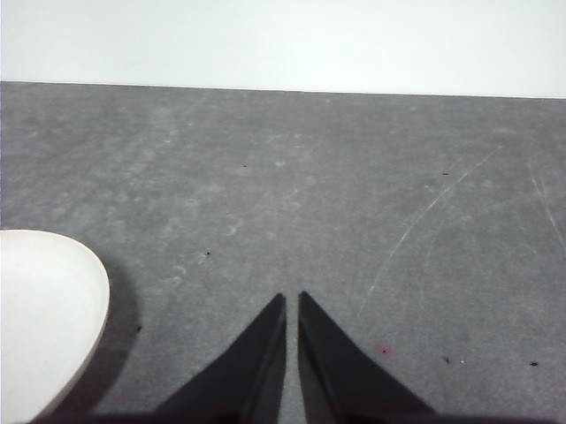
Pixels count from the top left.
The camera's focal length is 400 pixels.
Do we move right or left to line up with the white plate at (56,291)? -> left
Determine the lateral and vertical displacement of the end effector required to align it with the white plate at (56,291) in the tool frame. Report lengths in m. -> left 0.163 m, down 0.080 m
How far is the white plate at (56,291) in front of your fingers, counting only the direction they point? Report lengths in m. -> 0.135 m
